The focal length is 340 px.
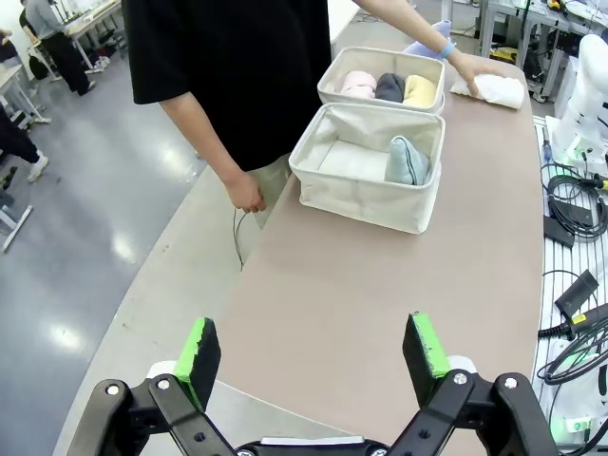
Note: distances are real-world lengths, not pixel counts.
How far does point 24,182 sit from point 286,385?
3451 millimetres

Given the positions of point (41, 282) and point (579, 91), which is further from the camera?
point (41, 282)

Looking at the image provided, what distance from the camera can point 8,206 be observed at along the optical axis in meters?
2.363

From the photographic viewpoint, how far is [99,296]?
5.708ft

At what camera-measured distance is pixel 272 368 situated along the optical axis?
57.3 centimetres

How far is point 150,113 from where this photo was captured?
2645 millimetres

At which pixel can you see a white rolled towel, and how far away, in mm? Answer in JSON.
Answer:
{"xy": [491, 89], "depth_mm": 801}

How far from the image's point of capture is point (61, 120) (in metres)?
3.031

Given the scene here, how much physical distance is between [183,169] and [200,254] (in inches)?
27.65

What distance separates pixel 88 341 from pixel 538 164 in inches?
84.36

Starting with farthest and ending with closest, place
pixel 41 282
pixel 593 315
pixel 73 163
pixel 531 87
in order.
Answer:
pixel 73 163 → pixel 531 87 → pixel 41 282 → pixel 593 315

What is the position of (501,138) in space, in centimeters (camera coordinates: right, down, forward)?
(51.5, -24.4, 77.2)

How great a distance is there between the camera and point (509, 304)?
21.93 inches

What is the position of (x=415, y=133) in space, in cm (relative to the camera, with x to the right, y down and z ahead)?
(24.6, -21.6, 70.7)

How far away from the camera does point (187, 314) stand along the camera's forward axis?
159.0cm

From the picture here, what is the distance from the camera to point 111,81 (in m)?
3.243

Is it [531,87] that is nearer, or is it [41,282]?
[41,282]

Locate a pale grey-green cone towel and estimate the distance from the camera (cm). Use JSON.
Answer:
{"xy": [407, 161], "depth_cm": 56.5}

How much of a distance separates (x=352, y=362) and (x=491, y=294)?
0.289 metres
